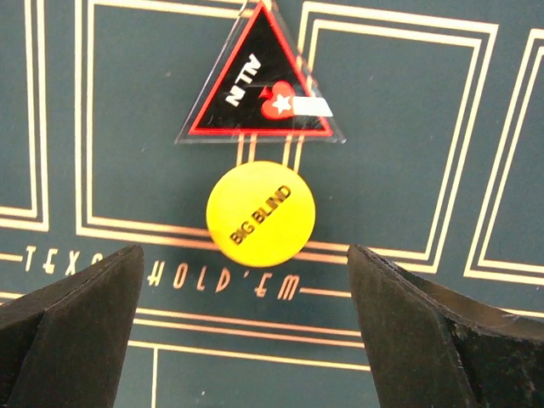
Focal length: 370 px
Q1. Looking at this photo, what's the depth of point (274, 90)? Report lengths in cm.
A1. Point (274, 90) sits about 14.9 cm away.

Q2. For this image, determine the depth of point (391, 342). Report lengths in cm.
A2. I'd estimate 10.7 cm.

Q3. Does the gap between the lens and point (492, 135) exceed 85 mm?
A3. Yes.

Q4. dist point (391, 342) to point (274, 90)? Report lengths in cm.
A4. Best guess: 10.0 cm.

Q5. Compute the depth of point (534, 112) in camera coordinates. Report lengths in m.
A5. 0.162 m or so.

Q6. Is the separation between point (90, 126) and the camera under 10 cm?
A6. No.

